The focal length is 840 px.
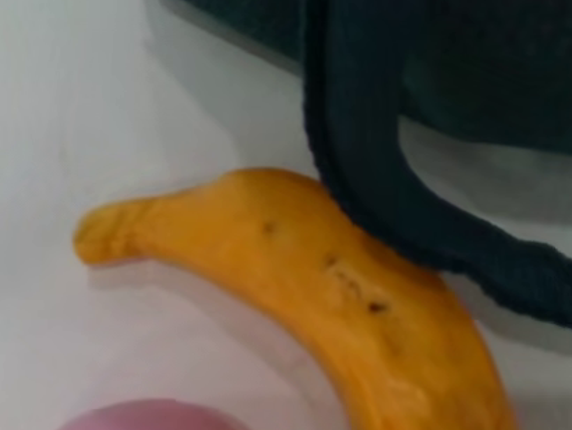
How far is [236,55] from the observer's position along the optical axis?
23.5cm

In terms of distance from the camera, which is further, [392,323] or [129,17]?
[129,17]

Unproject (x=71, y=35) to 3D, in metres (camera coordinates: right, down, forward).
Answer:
(-0.059, -0.050, 0.235)

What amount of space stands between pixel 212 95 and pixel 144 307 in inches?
2.41

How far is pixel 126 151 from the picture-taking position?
22.4 cm

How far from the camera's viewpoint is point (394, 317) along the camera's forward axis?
173mm

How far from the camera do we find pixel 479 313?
21.2cm

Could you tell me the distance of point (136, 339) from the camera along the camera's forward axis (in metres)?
0.21

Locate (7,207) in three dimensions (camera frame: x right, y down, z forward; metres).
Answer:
(-0.072, -0.002, 0.218)

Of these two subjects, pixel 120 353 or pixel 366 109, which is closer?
pixel 366 109

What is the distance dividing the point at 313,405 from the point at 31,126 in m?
0.10

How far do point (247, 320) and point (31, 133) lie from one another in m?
0.08

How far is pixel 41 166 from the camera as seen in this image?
22.2 cm

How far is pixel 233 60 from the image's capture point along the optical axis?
23.4 cm

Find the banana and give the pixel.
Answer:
[377, 346]

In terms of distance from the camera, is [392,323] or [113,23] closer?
[392,323]

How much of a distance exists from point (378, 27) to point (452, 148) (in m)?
0.11

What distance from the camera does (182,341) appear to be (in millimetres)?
209
